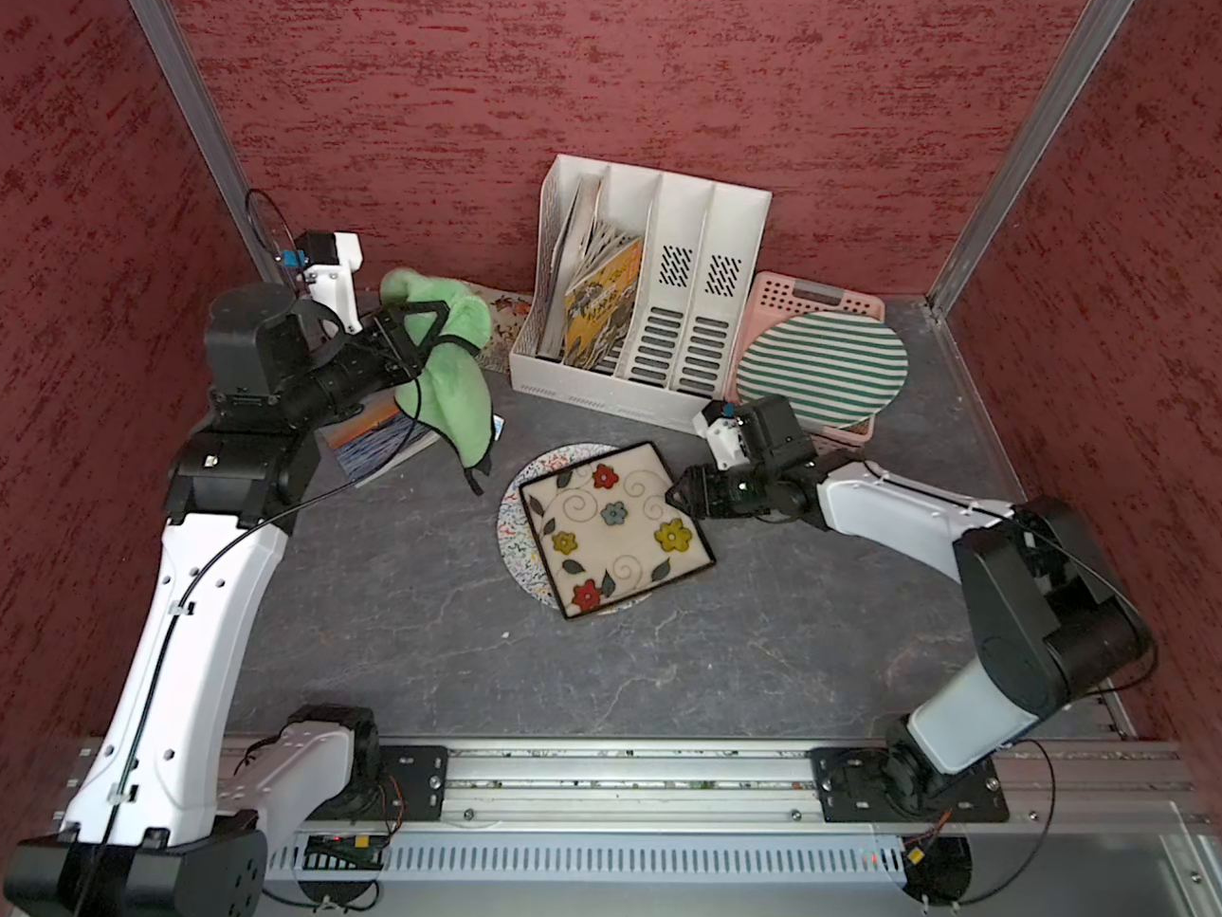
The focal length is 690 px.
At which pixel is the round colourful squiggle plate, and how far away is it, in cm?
(520, 547), 92.5 cm
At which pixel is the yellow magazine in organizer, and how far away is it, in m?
(595, 309), 1.011 m
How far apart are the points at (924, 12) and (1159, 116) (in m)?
0.297
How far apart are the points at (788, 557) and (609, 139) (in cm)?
65.3
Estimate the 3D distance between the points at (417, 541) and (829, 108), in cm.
84.2
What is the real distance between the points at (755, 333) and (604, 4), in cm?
57.2
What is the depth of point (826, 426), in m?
0.975
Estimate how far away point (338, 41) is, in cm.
91.0
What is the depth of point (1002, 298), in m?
1.109
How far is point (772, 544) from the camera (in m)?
0.942
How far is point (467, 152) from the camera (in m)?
1.043
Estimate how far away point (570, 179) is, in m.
1.056
